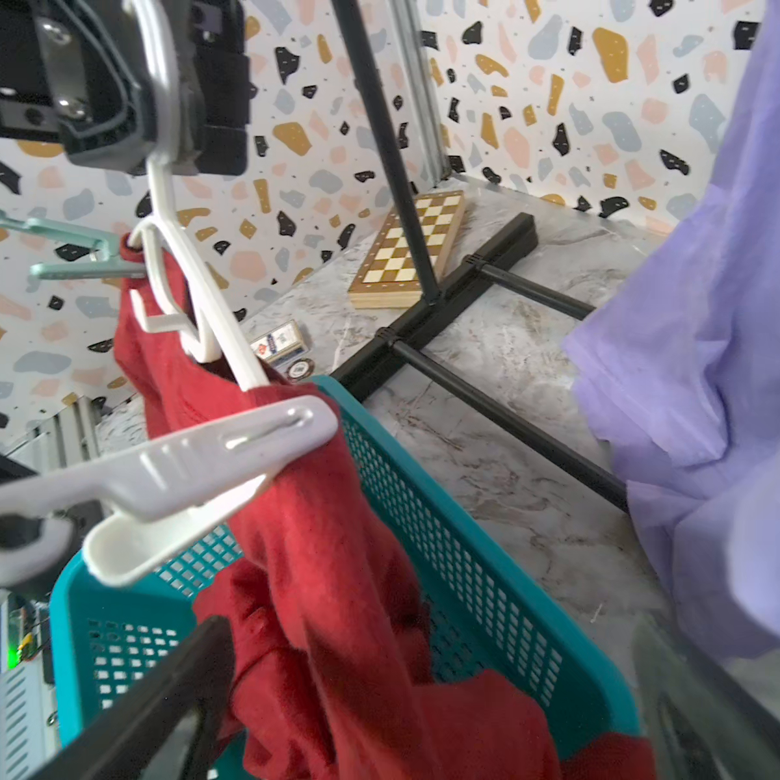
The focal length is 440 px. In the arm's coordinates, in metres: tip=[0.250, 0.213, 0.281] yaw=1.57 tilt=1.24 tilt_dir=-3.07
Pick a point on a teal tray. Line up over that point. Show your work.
Teal tray: at (501, 626)
Where the gripper would land: (528, 774)
Gap right in the picture ≈ -0.004 m
Gap up in the picture ≈ 0.068 m
Picture right, in the arm's axes = (cos(yaw), sin(yaw)) = (cos(1.57), sin(1.57)) = (0.001, 1.000)
Picture up, in the arm's axes = (-sin(yaw), cos(yaw)) = (-1.000, 0.001)
Move = gap right × picture right + gap up × picture up = -0.004 × (0.001, 1.000) + 0.068 × (-1.000, 0.001) = (-0.068, -0.004) m
Goal = tip + move = (0.250, 0.213) + (-0.068, -0.004) = (0.182, 0.209) m
Length of the move = √((-0.068)² + (-0.004)²) = 0.068 m
Already lined up (within 0.02 m)? 0.068 ≥ 0.02, so no
